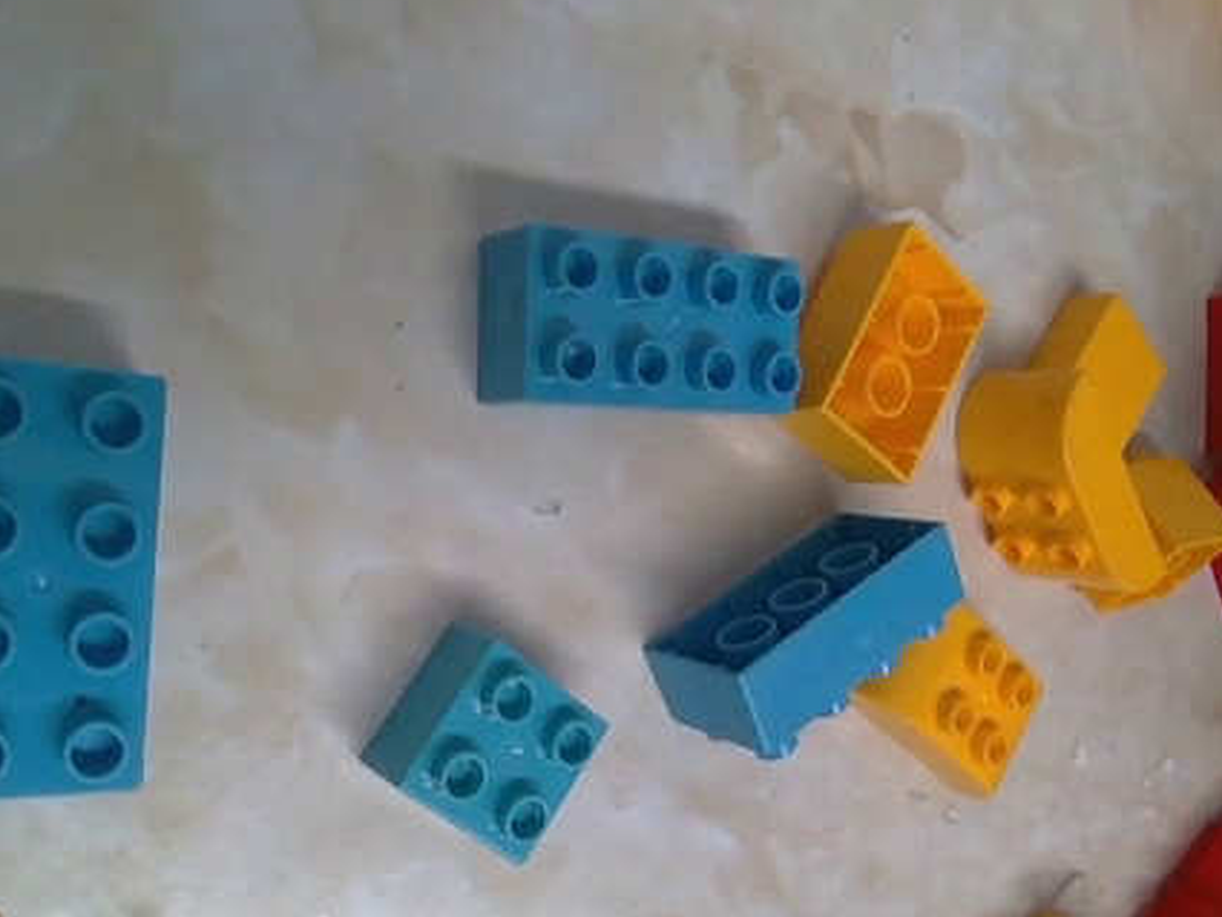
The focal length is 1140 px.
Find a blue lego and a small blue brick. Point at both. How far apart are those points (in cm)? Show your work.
Blue lego: at (47, 452), depth ≈ 16.0 cm
Small blue brick: at (481, 740), depth ≈ 20.4 cm
Gap across the image ≈ 7.5 cm
Depth gap = 20.4 - 16.0 = 4.4 cm
Distance = √(gap across the image² + depth gap²) = √(7.5² + 4.4²) = 8.7 cm
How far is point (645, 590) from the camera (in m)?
0.243
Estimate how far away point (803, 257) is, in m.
0.257
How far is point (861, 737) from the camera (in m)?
0.281
